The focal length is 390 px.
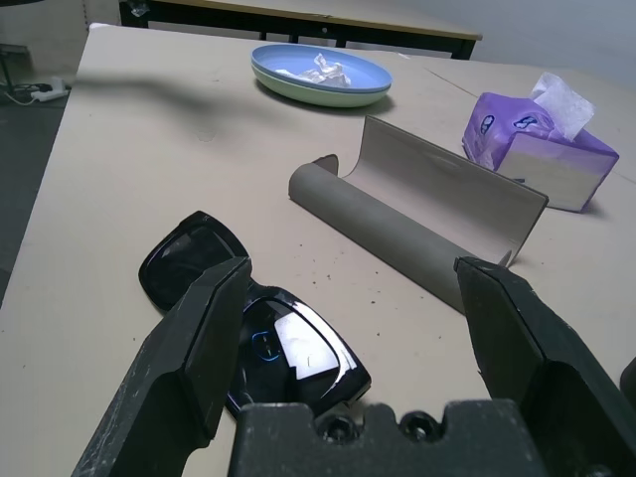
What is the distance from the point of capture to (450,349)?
0.664 ft

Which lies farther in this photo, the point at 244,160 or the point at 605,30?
the point at 605,30

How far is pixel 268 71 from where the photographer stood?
0.458 m

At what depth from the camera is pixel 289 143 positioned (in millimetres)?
372

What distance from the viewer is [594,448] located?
6.8 cm

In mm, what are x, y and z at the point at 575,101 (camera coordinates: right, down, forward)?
(224, -117, 335)

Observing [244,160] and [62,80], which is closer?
[244,160]

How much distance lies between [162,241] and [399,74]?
0.613 meters

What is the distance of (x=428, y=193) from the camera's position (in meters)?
0.310

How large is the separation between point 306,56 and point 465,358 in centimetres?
52.2

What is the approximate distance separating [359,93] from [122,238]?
333 mm

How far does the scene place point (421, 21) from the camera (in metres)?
1.464

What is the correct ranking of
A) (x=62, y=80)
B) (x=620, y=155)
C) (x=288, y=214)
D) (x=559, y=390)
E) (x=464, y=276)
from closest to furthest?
1. (x=559, y=390)
2. (x=464, y=276)
3. (x=288, y=214)
4. (x=620, y=155)
5. (x=62, y=80)

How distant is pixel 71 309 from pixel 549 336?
0.187m

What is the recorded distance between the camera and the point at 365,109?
1.634 ft

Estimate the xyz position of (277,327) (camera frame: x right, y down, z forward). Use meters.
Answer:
(-0.017, 0.039, 0.173)

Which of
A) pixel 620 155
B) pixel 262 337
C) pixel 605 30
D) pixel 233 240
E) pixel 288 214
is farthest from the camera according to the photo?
pixel 605 30

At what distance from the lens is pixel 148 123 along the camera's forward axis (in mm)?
347

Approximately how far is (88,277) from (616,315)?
1.029 feet

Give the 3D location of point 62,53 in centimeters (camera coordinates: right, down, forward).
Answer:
(-148.0, -108.1, 226.0)

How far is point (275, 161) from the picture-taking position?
1.099 ft

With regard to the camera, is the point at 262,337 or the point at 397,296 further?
the point at 397,296

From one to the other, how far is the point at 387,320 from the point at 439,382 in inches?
1.60
